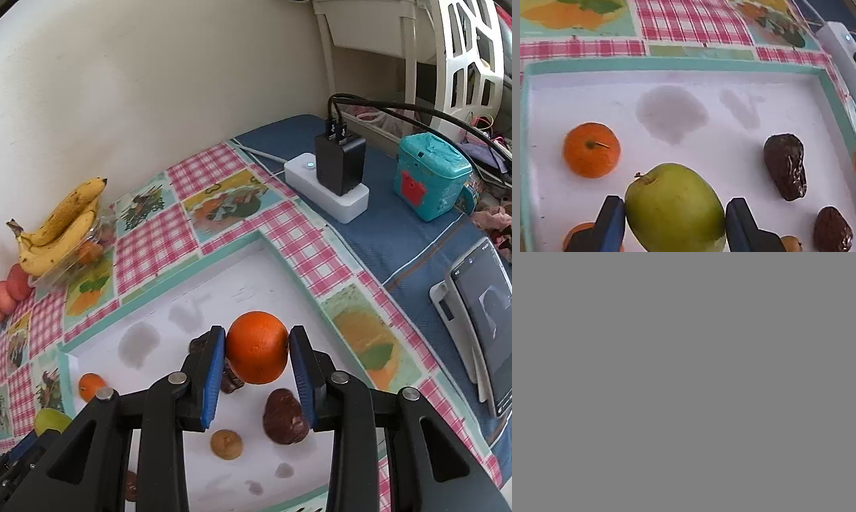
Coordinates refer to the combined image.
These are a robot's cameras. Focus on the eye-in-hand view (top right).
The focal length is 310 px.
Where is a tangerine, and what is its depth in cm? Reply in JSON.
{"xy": [591, 149], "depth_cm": 18.3}
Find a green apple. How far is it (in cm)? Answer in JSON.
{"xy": [671, 213], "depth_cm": 10.4}
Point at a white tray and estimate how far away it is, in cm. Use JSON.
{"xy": [677, 67], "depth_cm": 25.0}
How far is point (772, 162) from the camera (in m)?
0.24
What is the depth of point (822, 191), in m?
0.27
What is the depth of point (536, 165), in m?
0.19
